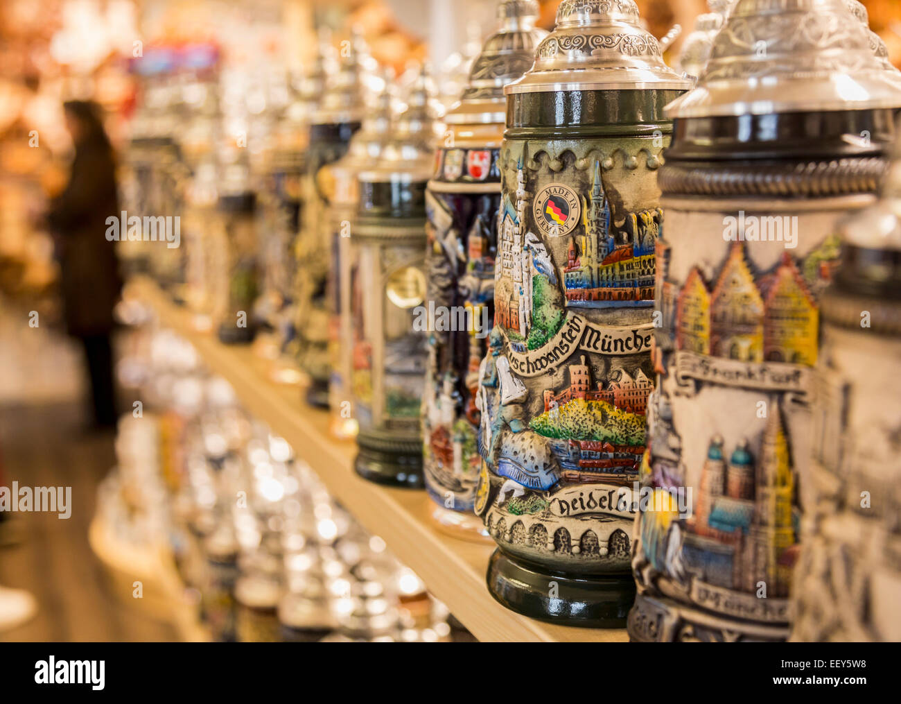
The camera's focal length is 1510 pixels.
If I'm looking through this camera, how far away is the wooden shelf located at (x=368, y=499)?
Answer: ~2.172 m
